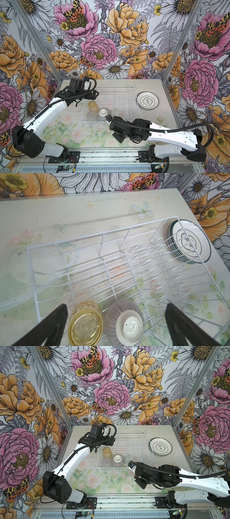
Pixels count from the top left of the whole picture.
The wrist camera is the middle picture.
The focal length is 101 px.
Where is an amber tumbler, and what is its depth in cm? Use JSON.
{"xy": [85, 323], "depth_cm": 18.5}
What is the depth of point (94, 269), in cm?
33.6
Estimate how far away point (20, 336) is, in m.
0.238
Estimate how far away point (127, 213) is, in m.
0.457
